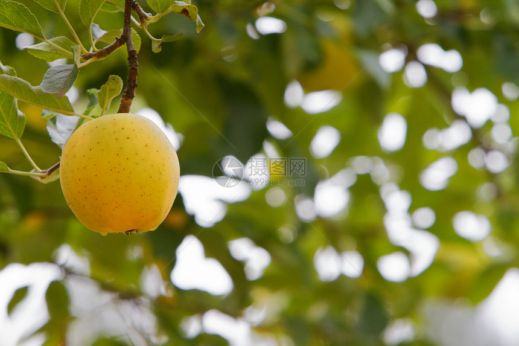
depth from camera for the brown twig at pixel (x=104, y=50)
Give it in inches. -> ~18.6 inches
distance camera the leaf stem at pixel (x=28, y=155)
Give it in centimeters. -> ~49.3 centimeters
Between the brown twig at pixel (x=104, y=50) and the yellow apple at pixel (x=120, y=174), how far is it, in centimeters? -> ~7.8 centimeters
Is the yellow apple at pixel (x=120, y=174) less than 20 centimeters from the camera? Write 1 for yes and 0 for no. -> 0
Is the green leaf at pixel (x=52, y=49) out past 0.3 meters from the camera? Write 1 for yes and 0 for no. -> 1
